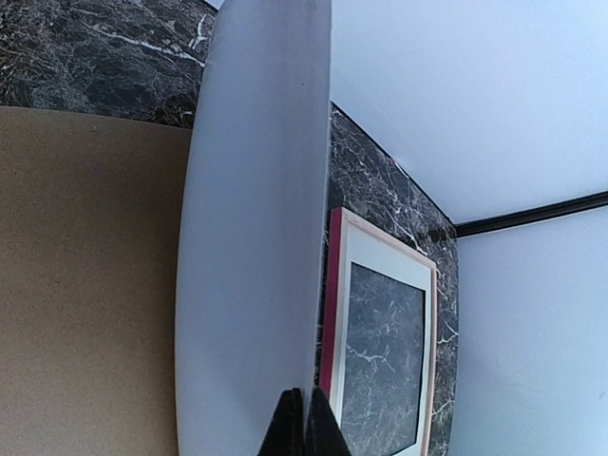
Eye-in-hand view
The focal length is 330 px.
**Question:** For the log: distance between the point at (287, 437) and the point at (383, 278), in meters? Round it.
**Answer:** 0.46

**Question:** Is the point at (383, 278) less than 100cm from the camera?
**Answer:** Yes.

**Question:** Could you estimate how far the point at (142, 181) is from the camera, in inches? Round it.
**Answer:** 10

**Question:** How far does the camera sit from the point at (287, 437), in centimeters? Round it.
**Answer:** 7

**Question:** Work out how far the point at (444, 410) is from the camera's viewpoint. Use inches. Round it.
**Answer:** 25

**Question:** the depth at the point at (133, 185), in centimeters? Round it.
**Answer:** 25

